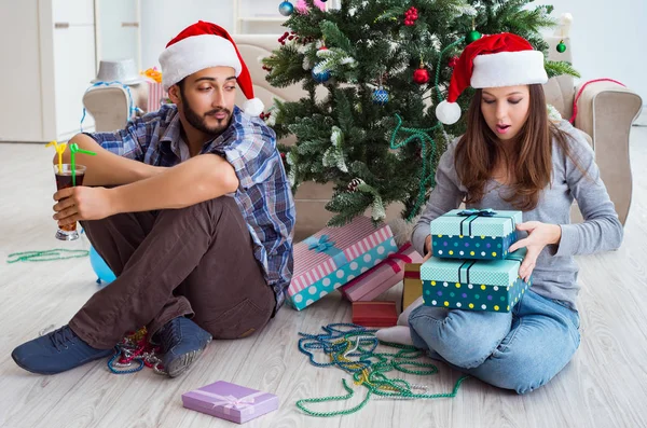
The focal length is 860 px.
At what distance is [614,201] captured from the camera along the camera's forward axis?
346 cm

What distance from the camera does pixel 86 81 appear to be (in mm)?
6406

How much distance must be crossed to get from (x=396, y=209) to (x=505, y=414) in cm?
168

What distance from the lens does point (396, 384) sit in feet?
6.70

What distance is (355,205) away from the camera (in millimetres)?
2652

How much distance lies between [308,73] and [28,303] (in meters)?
1.13

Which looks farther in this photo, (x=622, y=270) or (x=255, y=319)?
(x=622, y=270)

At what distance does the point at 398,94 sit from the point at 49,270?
137cm

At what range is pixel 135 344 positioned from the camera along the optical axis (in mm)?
2262

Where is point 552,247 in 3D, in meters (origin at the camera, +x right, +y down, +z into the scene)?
(0.55, 0.08, 2.07)

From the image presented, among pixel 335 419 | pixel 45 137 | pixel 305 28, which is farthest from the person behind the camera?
pixel 45 137

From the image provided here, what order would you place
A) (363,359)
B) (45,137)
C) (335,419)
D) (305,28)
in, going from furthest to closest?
(45,137) → (305,28) → (363,359) → (335,419)

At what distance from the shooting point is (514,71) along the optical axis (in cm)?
209

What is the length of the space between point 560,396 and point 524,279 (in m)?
0.28

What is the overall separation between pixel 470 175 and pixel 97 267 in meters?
1.30

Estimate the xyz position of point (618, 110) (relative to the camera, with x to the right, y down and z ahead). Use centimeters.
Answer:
(117, -41, 340)

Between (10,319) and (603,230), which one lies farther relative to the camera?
(10,319)

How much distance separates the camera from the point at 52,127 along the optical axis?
5945mm

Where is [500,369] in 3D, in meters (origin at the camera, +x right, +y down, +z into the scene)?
(0.41, 0.36, 1.97)

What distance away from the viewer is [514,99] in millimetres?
2117

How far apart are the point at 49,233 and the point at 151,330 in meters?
1.55

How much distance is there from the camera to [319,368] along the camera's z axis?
2.16 metres

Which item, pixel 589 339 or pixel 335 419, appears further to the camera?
pixel 589 339
